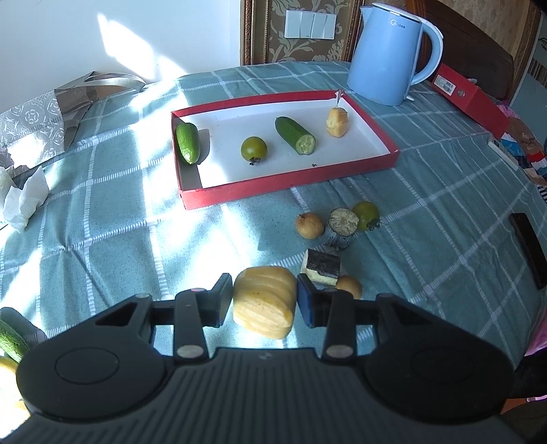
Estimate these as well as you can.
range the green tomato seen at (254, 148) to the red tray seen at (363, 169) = 155 millimeters.
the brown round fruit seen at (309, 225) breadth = 29 millimeters.
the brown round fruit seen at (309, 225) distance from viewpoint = 265 millimeters.
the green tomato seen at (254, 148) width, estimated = 34 millimeters.
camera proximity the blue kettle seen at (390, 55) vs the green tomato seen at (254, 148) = The green tomato.
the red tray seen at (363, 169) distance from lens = 335 millimeters.
